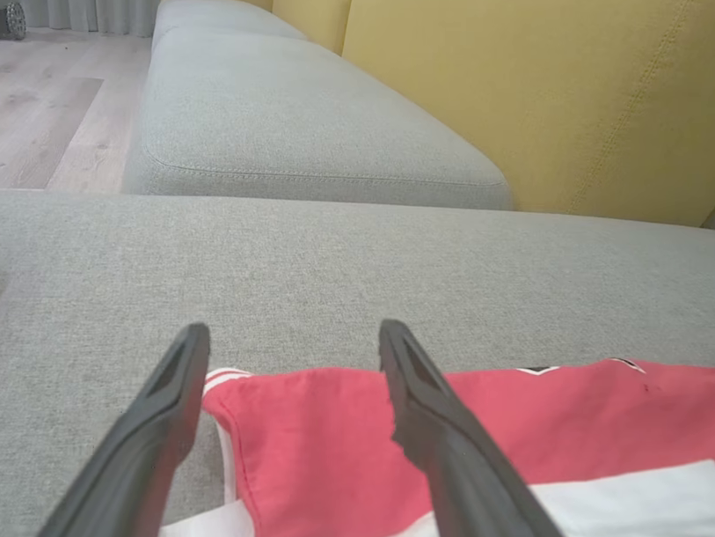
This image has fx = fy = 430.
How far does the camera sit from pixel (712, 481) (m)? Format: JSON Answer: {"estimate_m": 0.137}
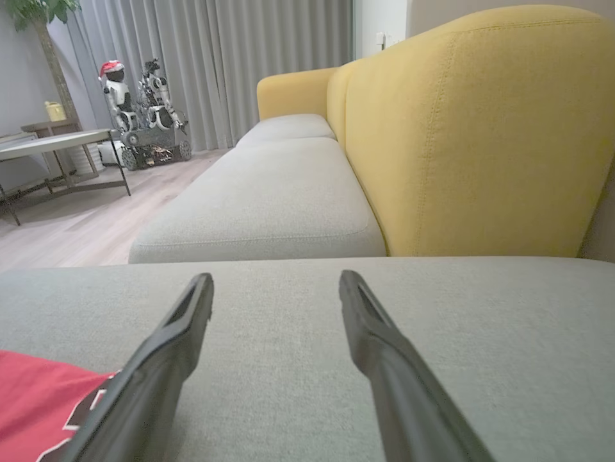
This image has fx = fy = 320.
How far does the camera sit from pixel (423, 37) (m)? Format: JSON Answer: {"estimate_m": 0.610}
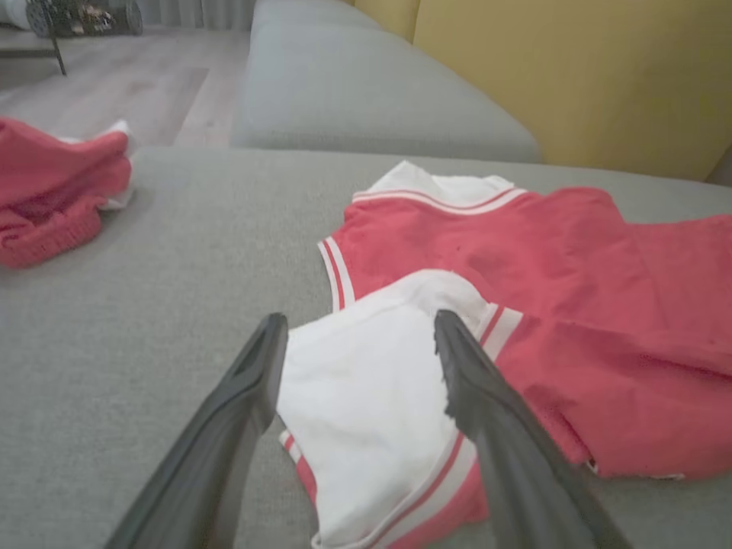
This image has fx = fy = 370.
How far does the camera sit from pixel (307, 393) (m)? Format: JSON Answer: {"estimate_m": 0.183}
